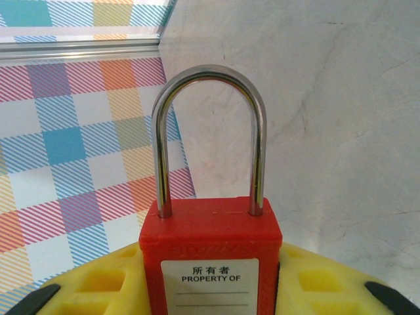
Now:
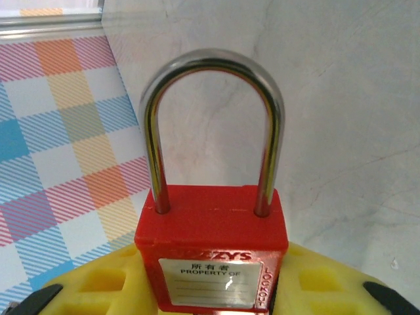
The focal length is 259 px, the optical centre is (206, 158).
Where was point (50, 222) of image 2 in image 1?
[97, 220]
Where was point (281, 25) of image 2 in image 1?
[328, 91]
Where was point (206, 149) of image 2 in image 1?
[246, 175]
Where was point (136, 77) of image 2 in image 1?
[185, 99]
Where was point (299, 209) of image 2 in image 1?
[328, 241]
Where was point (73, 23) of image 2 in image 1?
[133, 46]
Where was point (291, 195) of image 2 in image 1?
[322, 228]
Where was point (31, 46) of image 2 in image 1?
[97, 64]
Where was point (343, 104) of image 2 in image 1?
[375, 163]
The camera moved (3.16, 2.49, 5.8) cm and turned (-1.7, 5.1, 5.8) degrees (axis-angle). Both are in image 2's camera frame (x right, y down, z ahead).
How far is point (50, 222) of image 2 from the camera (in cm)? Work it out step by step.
In image 1: (97, 220)
Lens distortion: small
Corrected for the turn = (97, 220) rotated by (1.7, -5.1, -5.8) degrees = (77, 227)
Shift in x = 77 - 50 = 27 px
Pixels from centre = 77 - 206 = -129 px
Depth = (focal length * move right - pixels from centre * move ahead) / shift = (259 * 3.16 - (-129) * 5.8) / 27 = (818.44 - (-748.2)) / 27 = 1566.64 / 27 = 58.0 cm
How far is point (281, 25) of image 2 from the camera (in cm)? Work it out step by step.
In image 1: (328, 91)
Lens distortion: small
Corrected for the turn = (328, 91) rotated by (1.7, -5.1, -5.8) degrees = (294, 75)
Shift in y = 75 - 25 = 50 px
Pixels from centre = 75 - 158 = -83 px
Depth = (focal length * move down - pixels from centre * move ahead) / shift = (259 * 2.49 - (-83) * 5.8) / 50 = (644.91 - (-481.4)) / 50 = 1126.31 / 50 = 22.5 cm
